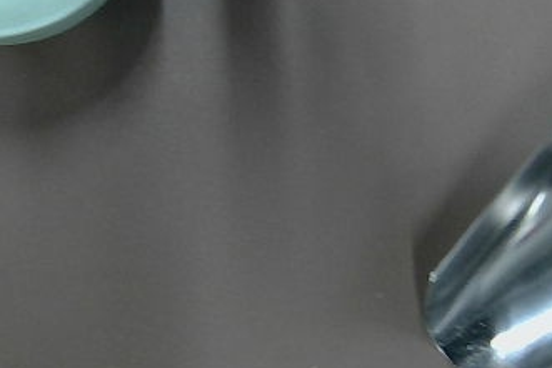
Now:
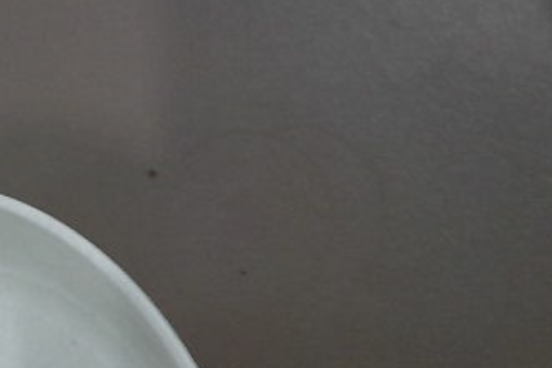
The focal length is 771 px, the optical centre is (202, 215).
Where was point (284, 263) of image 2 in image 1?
out of view
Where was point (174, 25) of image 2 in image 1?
out of view
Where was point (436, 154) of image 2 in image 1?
out of view
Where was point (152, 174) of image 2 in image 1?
out of view
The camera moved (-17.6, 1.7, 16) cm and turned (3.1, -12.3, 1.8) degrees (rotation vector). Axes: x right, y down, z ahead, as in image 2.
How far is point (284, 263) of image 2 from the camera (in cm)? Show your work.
In image 1: out of view, so can't triangulate
Depth ≈ 24.0 cm
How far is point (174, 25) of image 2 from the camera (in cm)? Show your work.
In image 1: out of view, so can't triangulate
Depth ≈ 26.2 cm
